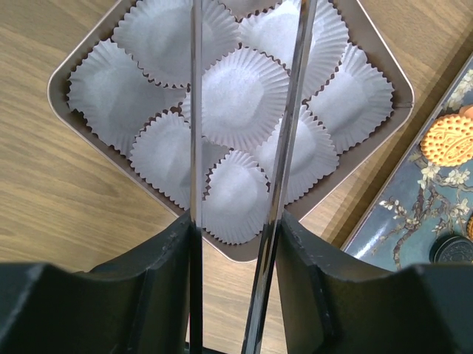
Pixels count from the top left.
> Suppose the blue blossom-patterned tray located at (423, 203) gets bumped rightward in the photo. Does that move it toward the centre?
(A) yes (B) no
B
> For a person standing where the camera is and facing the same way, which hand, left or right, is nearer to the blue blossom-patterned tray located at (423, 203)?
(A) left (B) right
B
